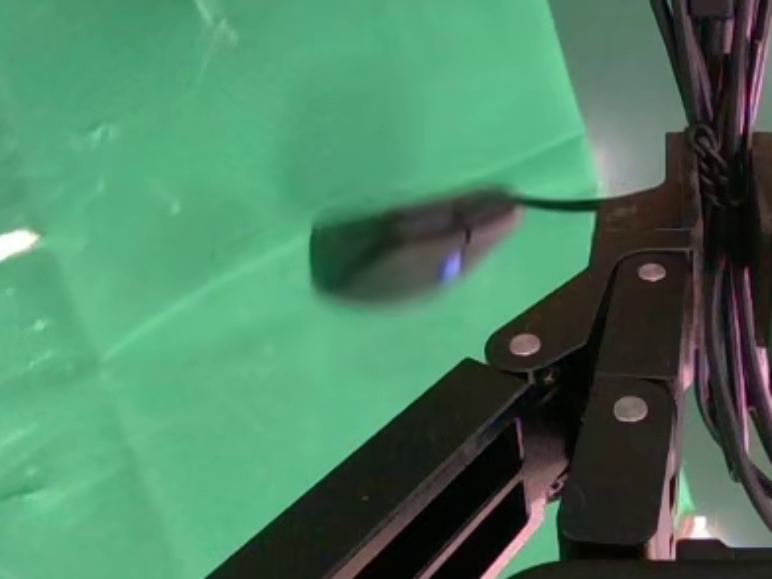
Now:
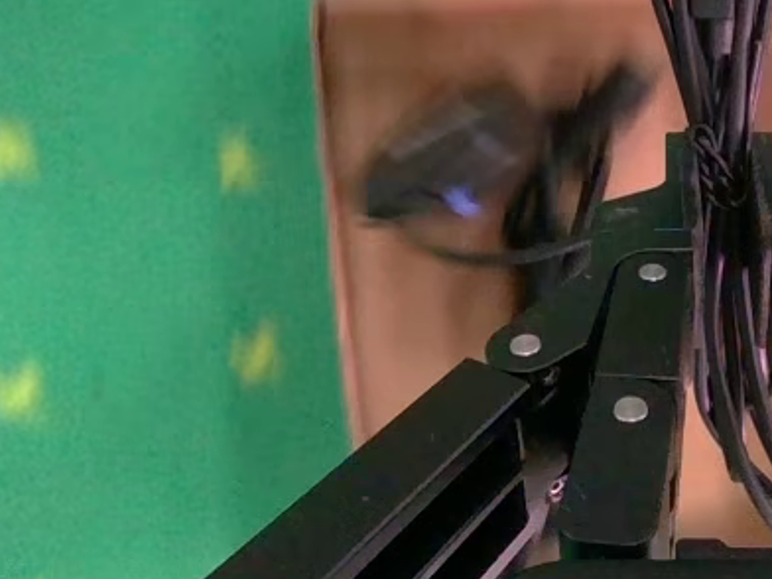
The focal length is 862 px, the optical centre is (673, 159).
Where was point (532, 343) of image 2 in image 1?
on the gripper
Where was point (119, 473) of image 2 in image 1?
out of view
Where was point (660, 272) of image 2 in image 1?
on the gripper
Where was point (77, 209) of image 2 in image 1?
out of view
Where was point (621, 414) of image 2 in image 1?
on the gripper
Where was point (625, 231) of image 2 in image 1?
on the gripper
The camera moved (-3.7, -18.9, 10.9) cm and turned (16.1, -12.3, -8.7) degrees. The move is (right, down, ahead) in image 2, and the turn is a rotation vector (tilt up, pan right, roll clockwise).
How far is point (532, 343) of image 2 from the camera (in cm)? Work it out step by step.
Match in image 1: it moves with the camera, so can't triangulate
Estimated depth ≈ 10.2 cm
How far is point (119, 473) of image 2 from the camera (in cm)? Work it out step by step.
Match in image 1: out of view, so can't triangulate
Estimated depth ≈ 27.9 cm
